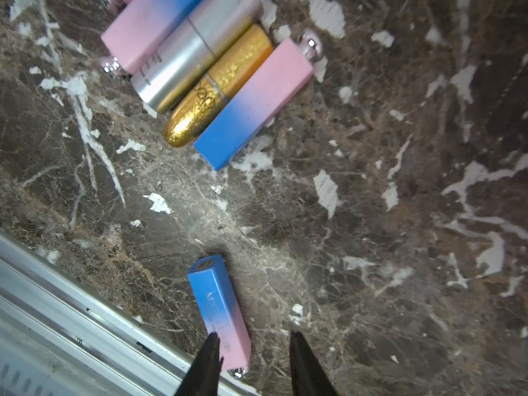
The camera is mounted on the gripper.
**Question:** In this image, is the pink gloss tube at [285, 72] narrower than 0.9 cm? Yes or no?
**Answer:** No

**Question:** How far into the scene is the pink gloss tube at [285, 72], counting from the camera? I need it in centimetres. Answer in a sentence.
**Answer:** The pink gloss tube at [285, 72] is at a depth of 10.9 cm.

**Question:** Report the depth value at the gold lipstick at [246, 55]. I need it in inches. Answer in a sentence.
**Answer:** From the lens, the gold lipstick at [246, 55] is about 4.4 in away.

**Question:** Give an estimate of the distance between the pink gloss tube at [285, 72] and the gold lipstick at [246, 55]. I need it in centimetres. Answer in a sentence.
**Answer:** Measured in 3D, the distance from the pink gloss tube at [285, 72] to the gold lipstick at [246, 55] is 2.2 cm.

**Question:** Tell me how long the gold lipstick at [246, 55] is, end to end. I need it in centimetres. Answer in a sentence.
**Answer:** At full length, the gold lipstick at [246, 55] measures close to 7.3 cm.

